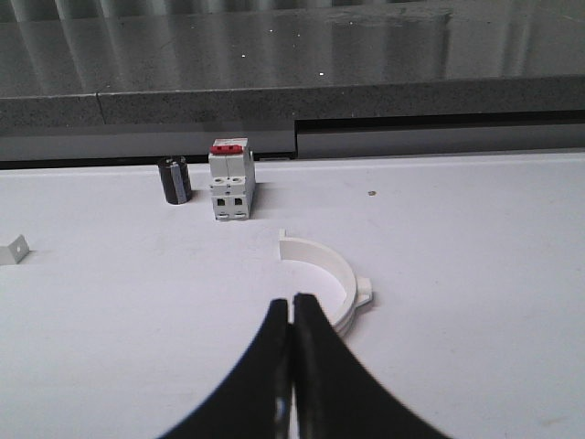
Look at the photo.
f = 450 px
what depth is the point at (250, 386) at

About 75 millimeters.

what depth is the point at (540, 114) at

About 547 millimeters.

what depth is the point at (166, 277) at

About 390 millimeters.

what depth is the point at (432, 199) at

About 471 millimeters.

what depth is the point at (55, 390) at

About 298 millimeters.

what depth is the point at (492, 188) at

About 484 millimeters.

